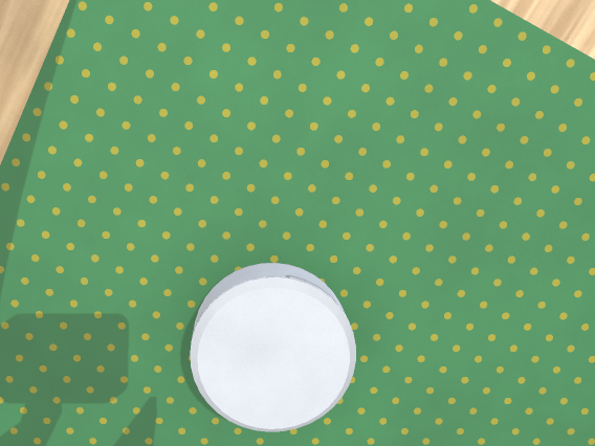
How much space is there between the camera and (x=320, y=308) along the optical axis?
0.304 metres

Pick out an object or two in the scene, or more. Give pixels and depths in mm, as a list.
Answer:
- can [272, 348]: 306 mm

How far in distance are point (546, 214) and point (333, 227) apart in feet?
0.375

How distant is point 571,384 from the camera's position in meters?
0.364

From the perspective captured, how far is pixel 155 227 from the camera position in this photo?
323 mm

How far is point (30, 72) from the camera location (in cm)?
30.1

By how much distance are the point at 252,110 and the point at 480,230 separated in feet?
0.455

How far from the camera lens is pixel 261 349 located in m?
0.306

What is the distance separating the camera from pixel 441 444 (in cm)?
36.5

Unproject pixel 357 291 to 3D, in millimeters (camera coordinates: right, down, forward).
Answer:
(33, 38, 341)

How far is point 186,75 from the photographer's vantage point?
309 mm

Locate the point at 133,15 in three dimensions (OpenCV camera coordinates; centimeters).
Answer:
(-8.2, -10.4, 30.0)

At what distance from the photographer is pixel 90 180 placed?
0.315 meters

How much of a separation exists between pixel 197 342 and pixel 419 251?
130mm

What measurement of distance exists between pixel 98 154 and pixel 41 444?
174mm
